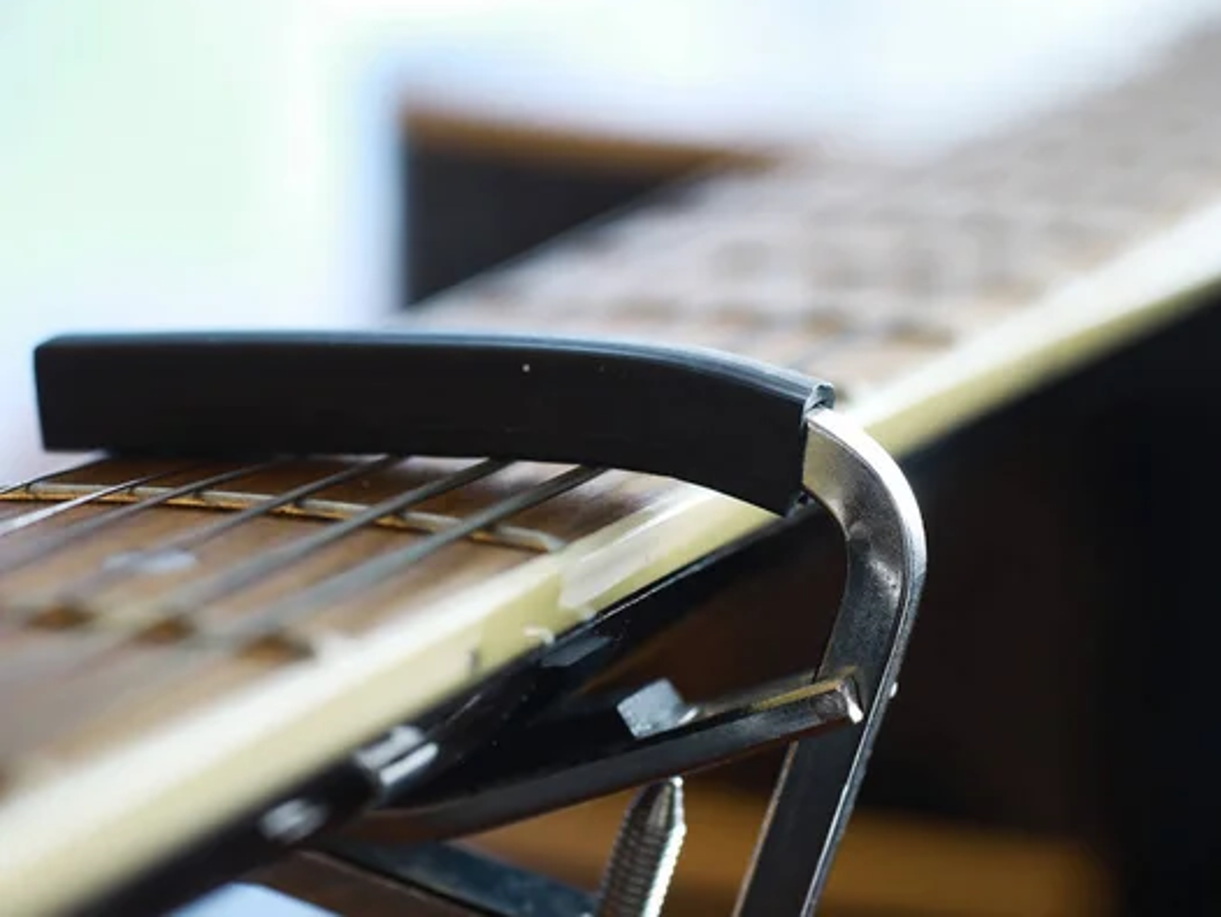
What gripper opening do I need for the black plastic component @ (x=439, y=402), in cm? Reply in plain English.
It measures about 0.9 cm.

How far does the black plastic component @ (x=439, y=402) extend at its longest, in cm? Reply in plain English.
Probably 6.5 cm.

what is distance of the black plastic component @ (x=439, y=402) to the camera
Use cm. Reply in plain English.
The camera is 19.8 cm from the black plastic component @ (x=439, y=402).

